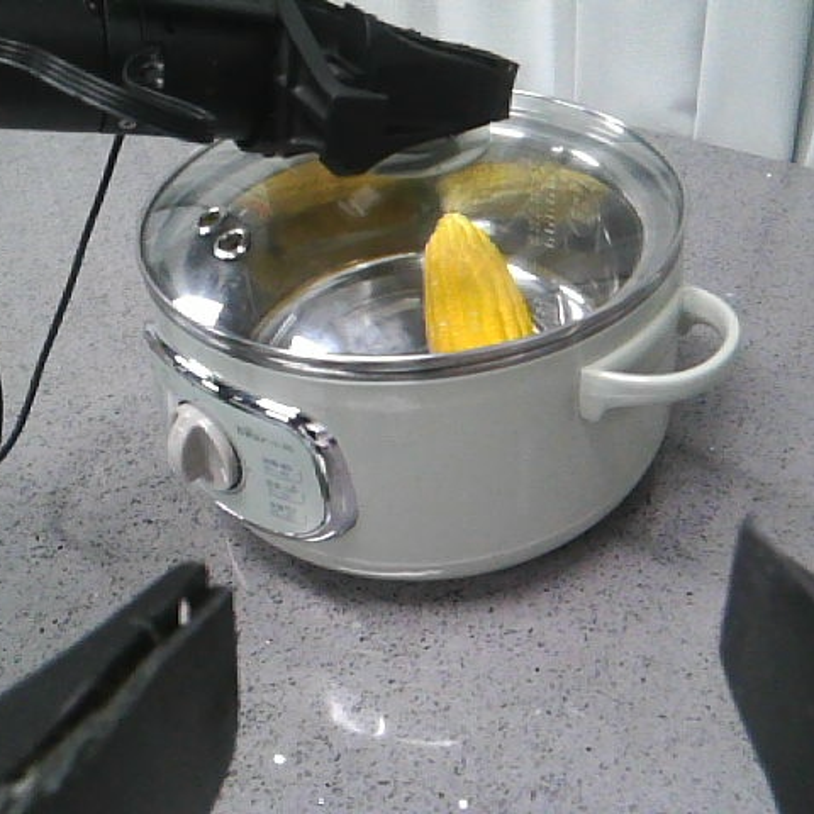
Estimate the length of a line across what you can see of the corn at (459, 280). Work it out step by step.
Real size ≈ 4.4 cm
Edges: (424, 288), (510, 270)
Size in pixels = √((510 − 424)² + (288 − 270)²) = 88 px
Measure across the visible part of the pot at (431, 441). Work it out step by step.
Real size ≈ 22.9 cm
Edges: (162, 395), (711, 294)
Size in pixels = √((711 − 162)² + (395 − 294)²) = 558 px
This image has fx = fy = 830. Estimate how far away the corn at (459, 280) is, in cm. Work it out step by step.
Distance = focal length × real size ÷ size in pixels = 830 × 4.4 ÷ 88 = 41.5 cm
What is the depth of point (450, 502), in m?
0.33
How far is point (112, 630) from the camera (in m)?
0.09
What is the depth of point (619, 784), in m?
0.31
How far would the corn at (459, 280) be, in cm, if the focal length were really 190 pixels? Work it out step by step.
Distance = focal length × real size ÷ size in pixels = 190 × 4.4 ÷ 88 = 9.5 cm
